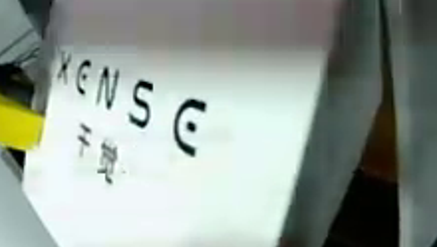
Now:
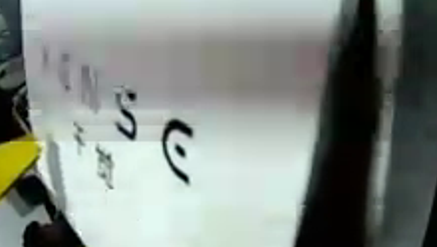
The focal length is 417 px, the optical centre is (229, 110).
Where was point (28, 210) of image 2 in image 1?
hidden
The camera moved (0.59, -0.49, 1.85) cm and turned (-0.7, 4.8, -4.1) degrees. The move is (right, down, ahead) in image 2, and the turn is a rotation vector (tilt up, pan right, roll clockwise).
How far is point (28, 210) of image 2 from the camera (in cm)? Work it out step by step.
Same point in image 1: hidden, so can't triangulate
Depth by eye ≈ 313.2 cm
